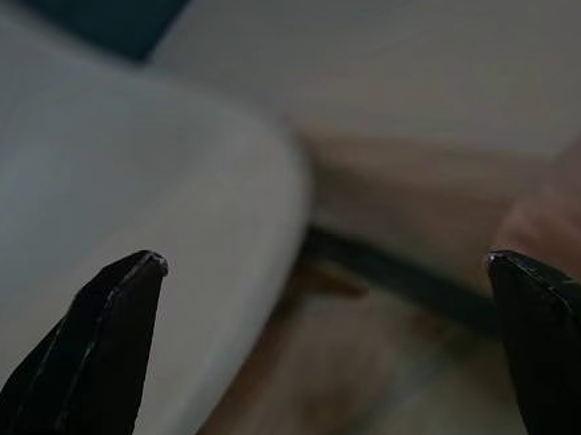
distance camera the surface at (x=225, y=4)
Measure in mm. Roughly 769 mm
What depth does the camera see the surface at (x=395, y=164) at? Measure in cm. Roughly 52.2 cm
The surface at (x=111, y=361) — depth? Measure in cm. Roughly 8.3 cm
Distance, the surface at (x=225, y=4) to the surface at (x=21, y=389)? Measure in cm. Roughly 77.1 cm
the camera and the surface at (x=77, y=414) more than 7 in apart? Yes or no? No
